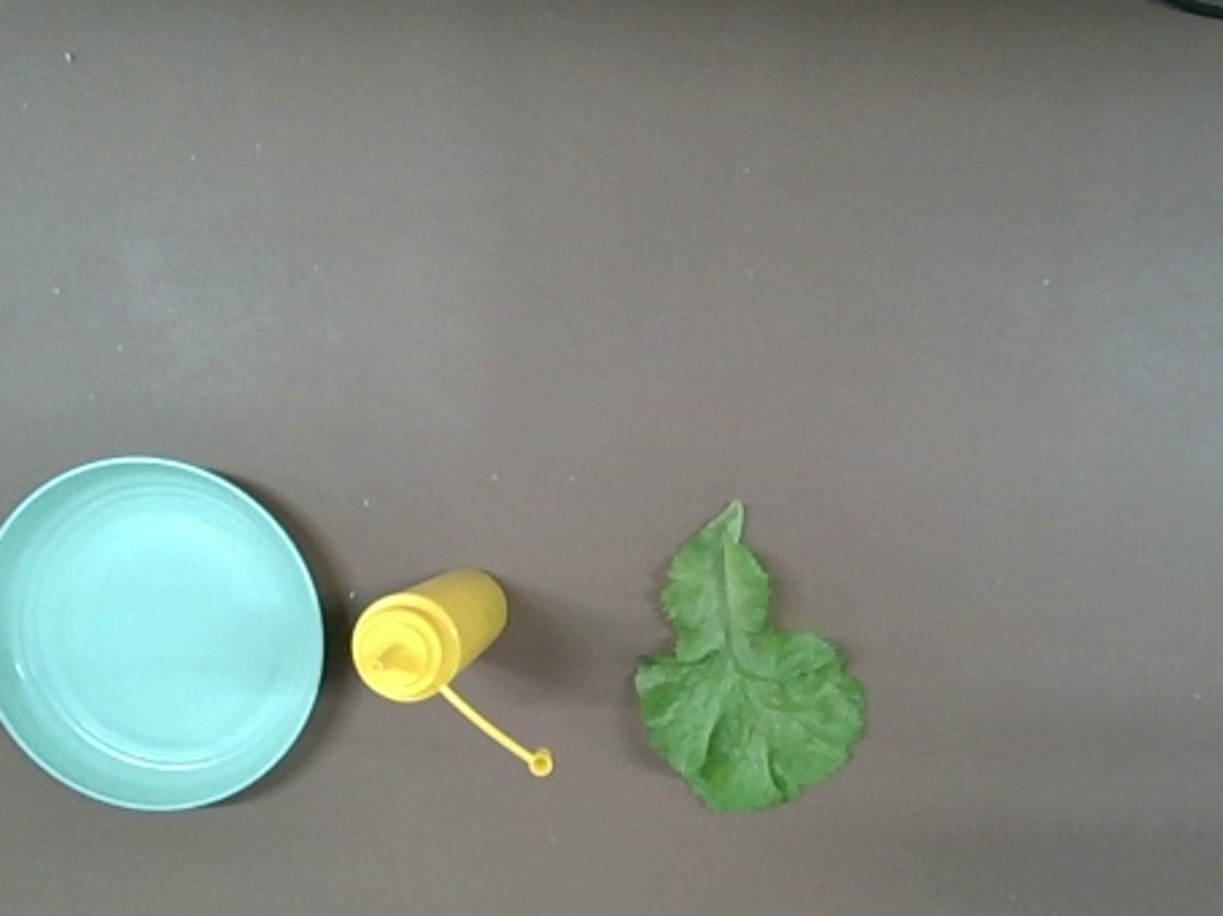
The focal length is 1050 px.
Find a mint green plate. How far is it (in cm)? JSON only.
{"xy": [149, 629], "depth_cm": 59.3}
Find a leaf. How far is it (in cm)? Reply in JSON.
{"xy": [752, 709], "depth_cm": 57.9}
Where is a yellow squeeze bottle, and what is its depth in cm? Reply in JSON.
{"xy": [424, 634], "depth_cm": 44.0}
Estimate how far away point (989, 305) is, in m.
0.562
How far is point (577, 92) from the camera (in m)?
0.557
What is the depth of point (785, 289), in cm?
56.5
